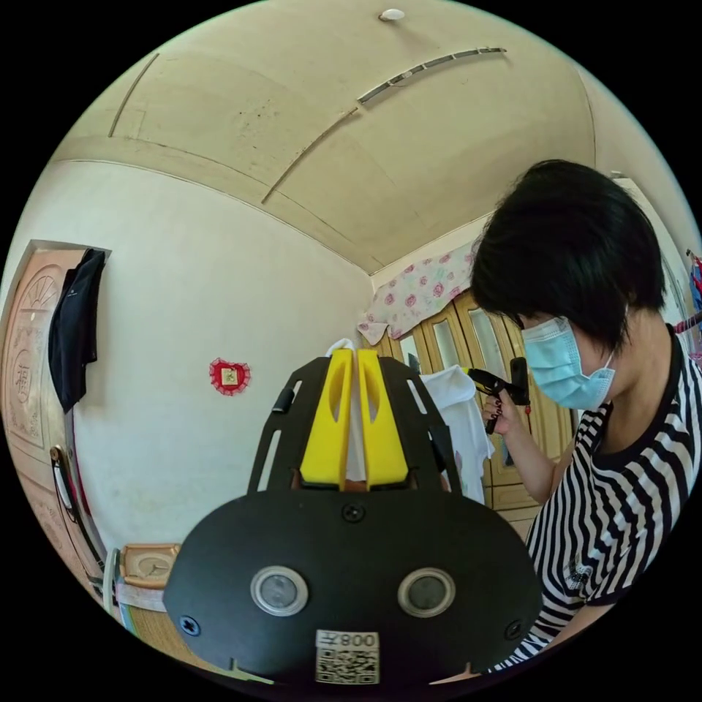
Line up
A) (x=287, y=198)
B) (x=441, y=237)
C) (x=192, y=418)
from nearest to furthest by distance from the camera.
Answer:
(x=192, y=418)
(x=287, y=198)
(x=441, y=237)

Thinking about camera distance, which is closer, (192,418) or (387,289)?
(192,418)

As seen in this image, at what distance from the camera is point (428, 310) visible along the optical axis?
8.346ft

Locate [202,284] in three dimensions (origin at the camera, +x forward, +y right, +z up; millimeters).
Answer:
(1532, -1383, 681)

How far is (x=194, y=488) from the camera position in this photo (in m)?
1.07

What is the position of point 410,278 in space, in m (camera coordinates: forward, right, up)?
(2.856, 0.850, 1.190)

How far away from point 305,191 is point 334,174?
47.9cm

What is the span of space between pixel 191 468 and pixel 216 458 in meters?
0.22

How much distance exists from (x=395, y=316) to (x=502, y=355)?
1532mm

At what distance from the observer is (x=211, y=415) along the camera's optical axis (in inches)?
53.73

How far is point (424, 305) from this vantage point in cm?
259.7

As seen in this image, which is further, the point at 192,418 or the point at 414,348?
the point at 414,348

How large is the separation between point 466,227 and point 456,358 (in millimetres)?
2846

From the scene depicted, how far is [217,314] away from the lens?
1.61 m

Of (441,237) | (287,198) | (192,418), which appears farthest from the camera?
(441,237)

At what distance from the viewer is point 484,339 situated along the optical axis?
7.354 ft

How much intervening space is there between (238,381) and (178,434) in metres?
0.68

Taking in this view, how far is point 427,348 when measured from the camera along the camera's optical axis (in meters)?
2.65

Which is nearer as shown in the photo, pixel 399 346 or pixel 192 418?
pixel 192 418

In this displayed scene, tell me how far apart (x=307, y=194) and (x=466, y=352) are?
3.07m

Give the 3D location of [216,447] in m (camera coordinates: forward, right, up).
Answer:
(1.315, -1.068, -0.687)

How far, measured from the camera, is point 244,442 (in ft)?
4.95

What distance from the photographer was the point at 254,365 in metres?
1.79
